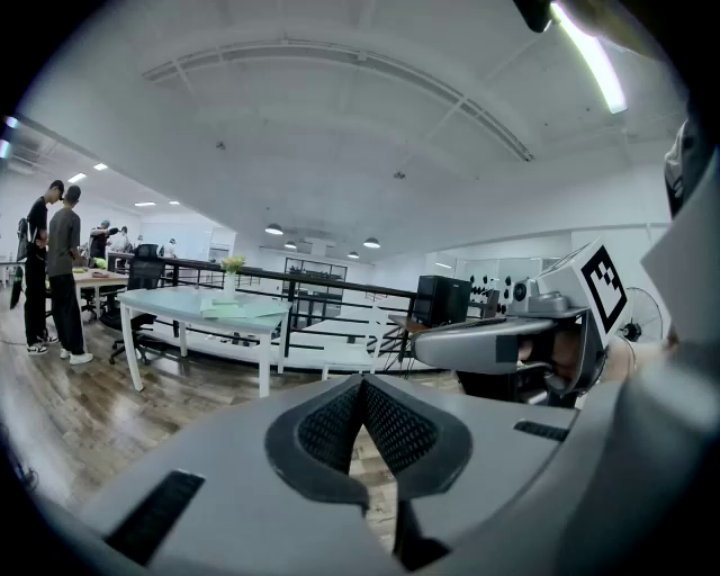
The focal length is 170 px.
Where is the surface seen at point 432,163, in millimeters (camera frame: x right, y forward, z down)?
(1323, 2566, -2316)

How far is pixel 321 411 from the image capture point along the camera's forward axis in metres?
0.068

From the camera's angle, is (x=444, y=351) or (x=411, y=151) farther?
(x=411, y=151)

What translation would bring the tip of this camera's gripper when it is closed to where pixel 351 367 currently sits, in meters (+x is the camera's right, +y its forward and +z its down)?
(-0.081, 1.209, 0.586)

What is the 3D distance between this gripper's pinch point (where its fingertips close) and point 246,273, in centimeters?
183.4

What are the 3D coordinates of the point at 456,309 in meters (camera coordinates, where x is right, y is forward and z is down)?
(0.983, 1.605, 0.211)

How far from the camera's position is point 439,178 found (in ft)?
9.297

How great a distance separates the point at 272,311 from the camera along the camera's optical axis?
3.589ft

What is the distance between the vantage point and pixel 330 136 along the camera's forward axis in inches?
94.92

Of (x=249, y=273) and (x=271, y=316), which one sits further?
(x=249, y=273)

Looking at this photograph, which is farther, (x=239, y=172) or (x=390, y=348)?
(x=239, y=172)

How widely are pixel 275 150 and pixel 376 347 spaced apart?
4.105 meters

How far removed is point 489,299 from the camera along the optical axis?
8.311ft

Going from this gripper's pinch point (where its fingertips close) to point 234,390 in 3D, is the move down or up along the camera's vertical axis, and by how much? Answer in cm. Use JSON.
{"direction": "down", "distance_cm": 82.6}

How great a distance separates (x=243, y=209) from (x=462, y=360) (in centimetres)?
601.3

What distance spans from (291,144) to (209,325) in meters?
3.615

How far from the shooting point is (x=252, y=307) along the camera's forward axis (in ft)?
3.520

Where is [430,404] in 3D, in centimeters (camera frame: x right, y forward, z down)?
(3.3, 6.7, 5.4)

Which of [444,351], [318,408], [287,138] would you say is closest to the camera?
[318,408]

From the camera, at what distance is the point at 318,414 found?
0.066 meters

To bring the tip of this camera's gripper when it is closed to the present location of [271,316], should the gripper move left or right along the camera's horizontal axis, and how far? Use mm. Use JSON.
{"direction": "left", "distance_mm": 570}

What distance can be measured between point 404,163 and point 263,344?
3529mm

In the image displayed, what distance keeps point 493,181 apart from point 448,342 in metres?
4.007

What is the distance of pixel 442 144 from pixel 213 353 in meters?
4.359

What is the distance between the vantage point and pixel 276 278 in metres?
1.608

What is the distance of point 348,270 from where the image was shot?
6.628 m

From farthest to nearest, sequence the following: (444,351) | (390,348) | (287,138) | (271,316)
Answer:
(287,138) → (390,348) → (271,316) → (444,351)
